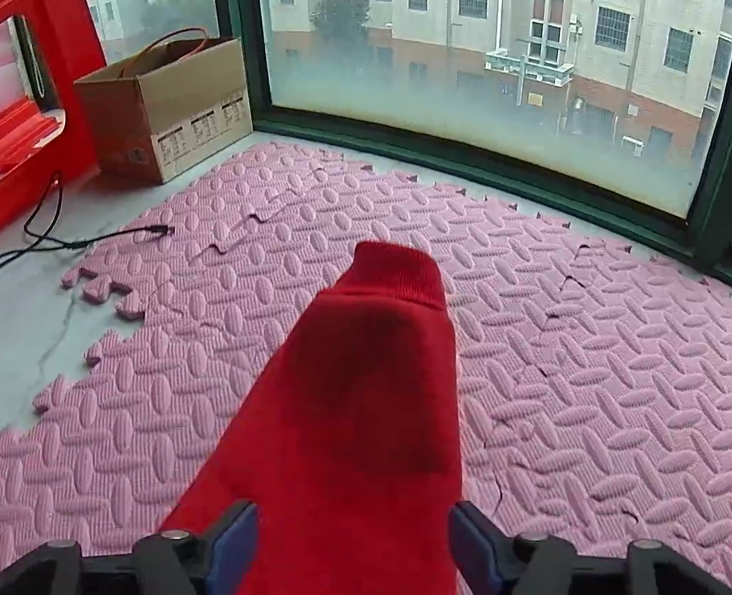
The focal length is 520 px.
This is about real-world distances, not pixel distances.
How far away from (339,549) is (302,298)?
215 mm

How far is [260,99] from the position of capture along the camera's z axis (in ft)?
2.278

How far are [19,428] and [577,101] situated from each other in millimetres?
582

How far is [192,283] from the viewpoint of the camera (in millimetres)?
418

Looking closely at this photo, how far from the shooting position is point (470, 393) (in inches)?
12.60

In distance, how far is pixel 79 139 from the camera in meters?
0.614

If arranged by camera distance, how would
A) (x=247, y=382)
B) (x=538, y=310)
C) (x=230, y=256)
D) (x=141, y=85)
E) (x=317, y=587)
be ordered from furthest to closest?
(x=141, y=85), (x=230, y=256), (x=538, y=310), (x=247, y=382), (x=317, y=587)

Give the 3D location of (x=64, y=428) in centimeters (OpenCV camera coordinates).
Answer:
(-20.4, 8.2, 30.1)

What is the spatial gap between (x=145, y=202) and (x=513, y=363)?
44.3cm

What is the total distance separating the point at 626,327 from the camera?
36.5 centimetres

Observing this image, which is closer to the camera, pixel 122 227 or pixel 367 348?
pixel 367 348

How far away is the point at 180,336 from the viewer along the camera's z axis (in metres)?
0.369

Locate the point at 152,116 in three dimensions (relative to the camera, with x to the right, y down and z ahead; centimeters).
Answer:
(-24.1, -21.7, 54.2)

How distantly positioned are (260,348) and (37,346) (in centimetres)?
20.8

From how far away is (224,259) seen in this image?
0.442 meters

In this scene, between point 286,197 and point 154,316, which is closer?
point 154,316

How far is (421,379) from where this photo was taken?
0.262 meters

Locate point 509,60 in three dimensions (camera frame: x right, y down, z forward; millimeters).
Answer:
(152, -259, 504)

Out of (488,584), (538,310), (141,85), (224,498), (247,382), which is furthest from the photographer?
(141,85)

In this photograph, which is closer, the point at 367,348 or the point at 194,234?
the point at 367,348

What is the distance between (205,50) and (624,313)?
1.787 feet

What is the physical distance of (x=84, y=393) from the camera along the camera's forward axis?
0.326m

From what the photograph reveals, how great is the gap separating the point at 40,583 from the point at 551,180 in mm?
561
